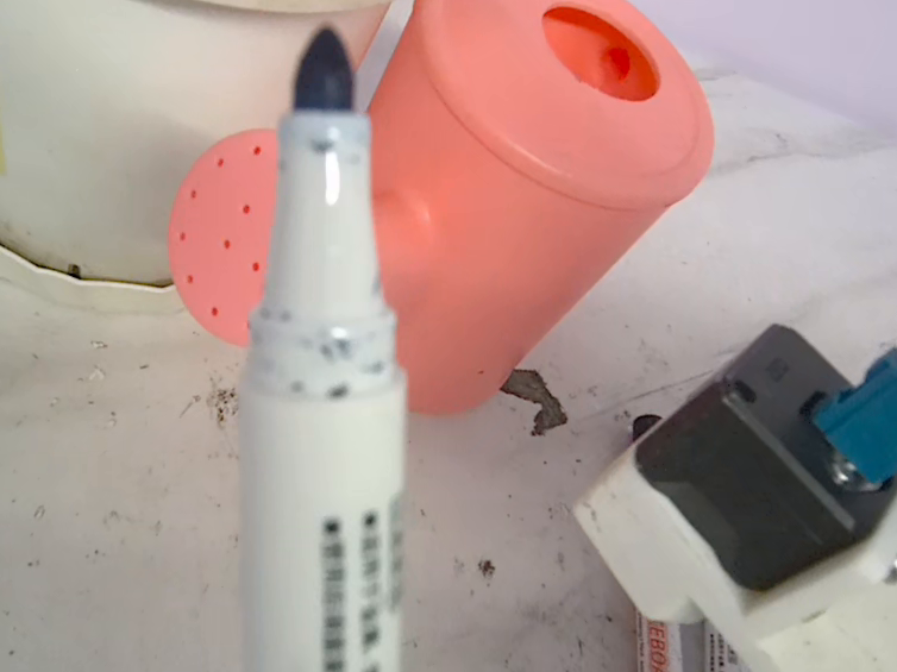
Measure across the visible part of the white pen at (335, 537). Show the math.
Real size: about 1.2 cm
Edges: (242, 537), (400, 537)
Size in the image = 400 - 242 = 158 px
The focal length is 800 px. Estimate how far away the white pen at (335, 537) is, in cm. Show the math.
Depth = focal length * real size / size in the image = 800 * 1.2 / 158 = 6.1 cm
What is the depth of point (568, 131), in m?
0.207
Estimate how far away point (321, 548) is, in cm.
6.0
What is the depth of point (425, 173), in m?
0.221
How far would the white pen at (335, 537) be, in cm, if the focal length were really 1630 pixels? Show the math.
Depth = focal length * real size / size in the image = 1630 * 1.2 / 158 = 12.4 cm
